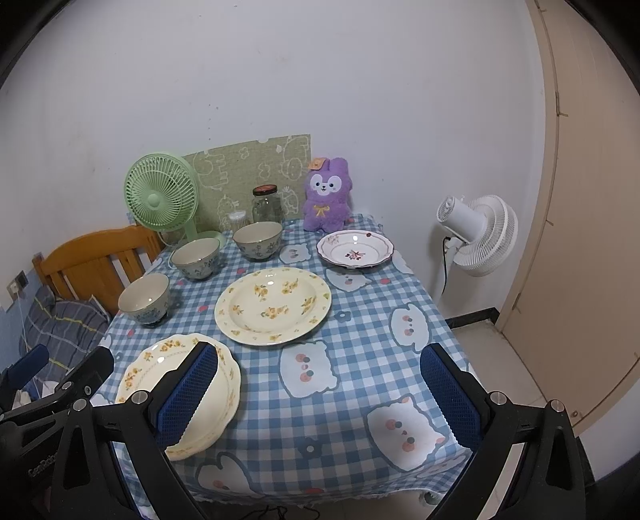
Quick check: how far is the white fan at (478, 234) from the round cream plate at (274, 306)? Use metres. About 0.653 metres.
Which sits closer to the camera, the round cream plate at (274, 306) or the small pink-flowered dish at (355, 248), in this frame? The round cream plate.
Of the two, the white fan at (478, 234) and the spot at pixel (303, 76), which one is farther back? The white fan at (478, 234).
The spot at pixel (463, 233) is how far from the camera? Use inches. About 26.6 inches.
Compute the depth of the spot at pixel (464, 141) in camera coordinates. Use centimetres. About 68.0 centimetres.
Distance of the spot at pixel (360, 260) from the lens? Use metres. About 0.560 metres.
